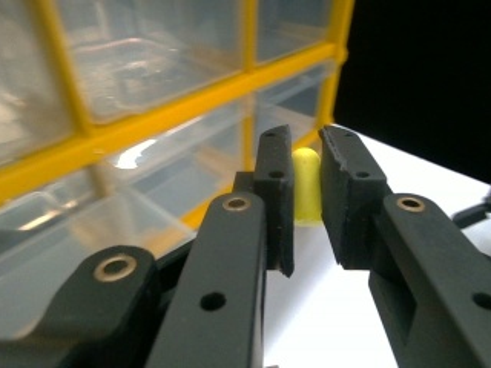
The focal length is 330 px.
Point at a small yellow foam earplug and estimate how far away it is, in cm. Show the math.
Pixel: (306, 157)
Edges: (305, 147), (307, 224)
Apparent size = √((307 - 305)² + (224 - 147)²) = 77 px
Actual size ≈ 2.5 cm
Depth = focal length · actual size / apparent size = 330 · 2.5 / 77 = 10.7 cm
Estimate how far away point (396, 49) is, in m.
1.000
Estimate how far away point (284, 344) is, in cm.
30.7
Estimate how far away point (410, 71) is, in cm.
100.9
